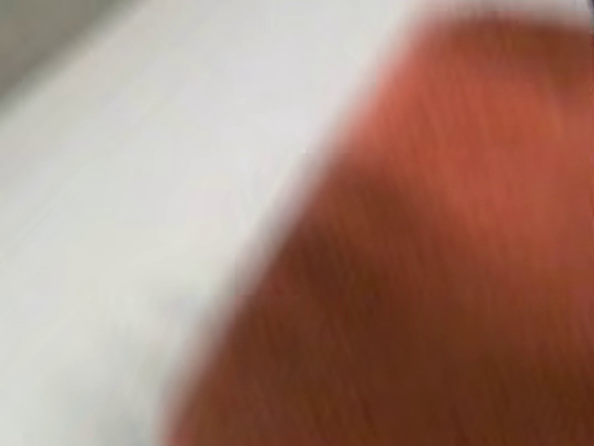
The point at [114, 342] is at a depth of thirty-four centimetres.
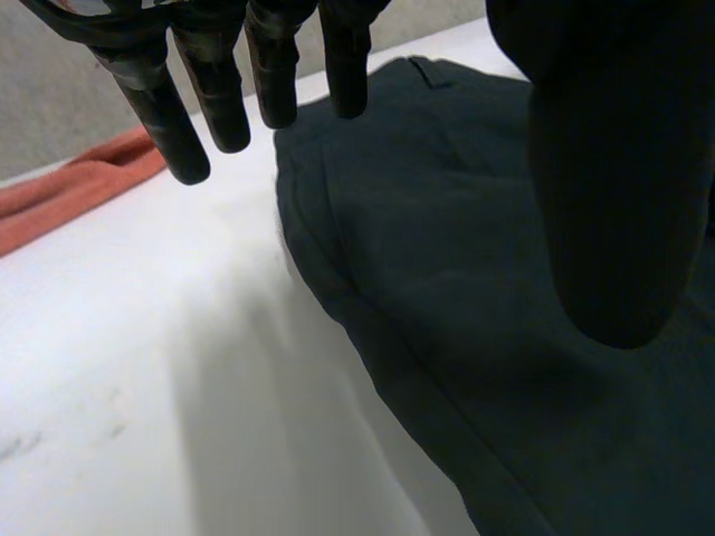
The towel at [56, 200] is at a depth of forty centimetres.
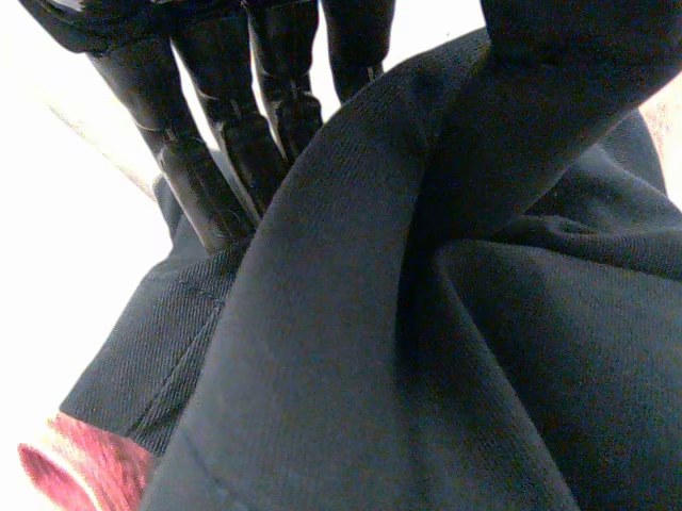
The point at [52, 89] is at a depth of forty-three centimetres.
